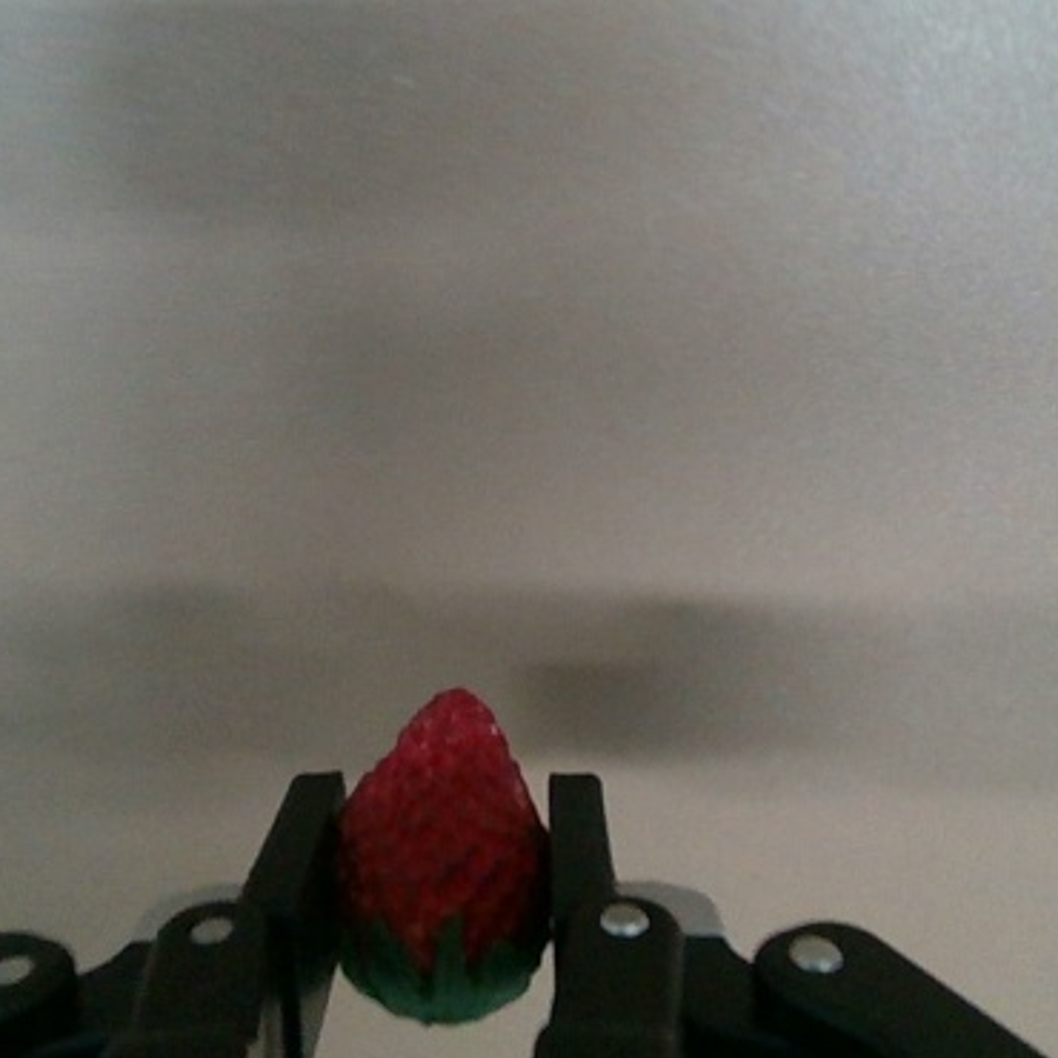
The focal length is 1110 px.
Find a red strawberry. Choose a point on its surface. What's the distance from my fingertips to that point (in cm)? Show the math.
Where the fingertips would meet: at (446, 833), depth: about 16.4 cm
Red strawberry: at (438, 853), depth: about 13.6 cm
Ahead = object depth - fingertip depth = 13.6 - 16.4 = -2.8 cm
Right of the fingertips: about 0.1 cm
Down from the fingertips: about -0.8 cm
Distance = sqrt(ahead^2 + right^2 + down^2) = sqrt((-2.8)^2 + 0.1^2 + (-0.8)^2) = 2.9 cm
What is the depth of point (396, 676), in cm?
19.2
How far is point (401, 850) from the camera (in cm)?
13.7
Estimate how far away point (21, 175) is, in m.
0.167
